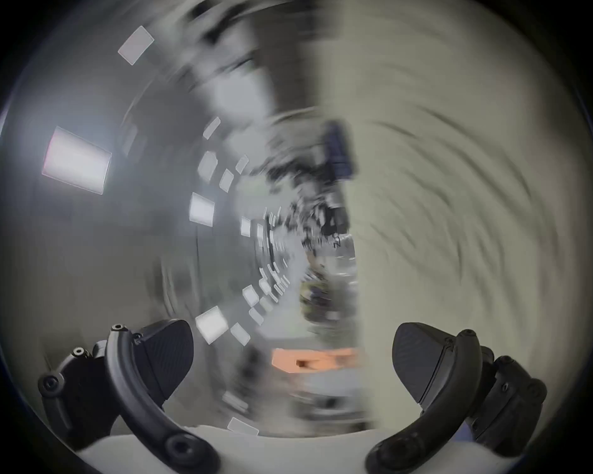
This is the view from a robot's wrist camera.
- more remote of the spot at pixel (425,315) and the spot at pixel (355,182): spot at pixel (355,182)
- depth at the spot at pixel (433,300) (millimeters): 296
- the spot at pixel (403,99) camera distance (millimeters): 285
